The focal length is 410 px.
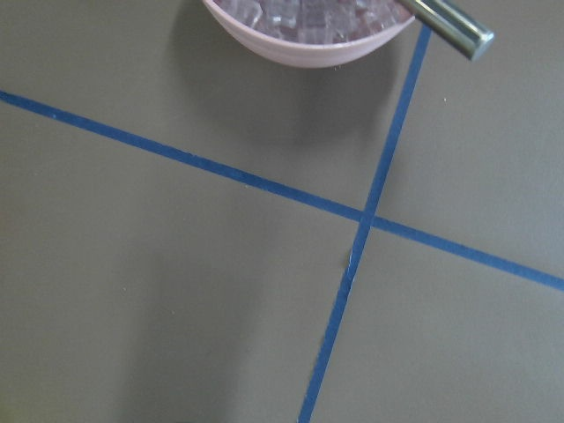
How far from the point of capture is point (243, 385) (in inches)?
13.33

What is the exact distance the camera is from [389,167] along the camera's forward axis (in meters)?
0.358

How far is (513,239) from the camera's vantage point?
0.355m

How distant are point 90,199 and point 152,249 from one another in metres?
0.069

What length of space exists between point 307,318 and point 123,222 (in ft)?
0.581

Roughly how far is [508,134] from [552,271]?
12.6 cm

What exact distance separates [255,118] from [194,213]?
0.325 ft

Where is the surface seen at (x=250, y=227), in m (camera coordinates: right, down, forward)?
(-0.028, 0.015, 0.351)

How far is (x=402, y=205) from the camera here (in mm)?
355

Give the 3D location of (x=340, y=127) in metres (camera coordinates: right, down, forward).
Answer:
(0.051, -0.073, 0.360)

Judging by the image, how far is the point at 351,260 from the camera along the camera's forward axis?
0.350 meters

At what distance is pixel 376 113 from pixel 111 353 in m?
0.306

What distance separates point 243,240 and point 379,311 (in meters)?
0.130

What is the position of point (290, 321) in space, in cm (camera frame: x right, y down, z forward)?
(0.6, 9.4, 34.4)

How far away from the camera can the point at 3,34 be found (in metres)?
0.362

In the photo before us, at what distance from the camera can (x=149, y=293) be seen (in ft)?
1.127

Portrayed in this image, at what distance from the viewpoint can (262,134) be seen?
0.358 meters

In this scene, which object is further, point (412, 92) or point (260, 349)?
point (412, 92)

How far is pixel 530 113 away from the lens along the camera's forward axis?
366 mm

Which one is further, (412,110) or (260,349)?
(412,110)
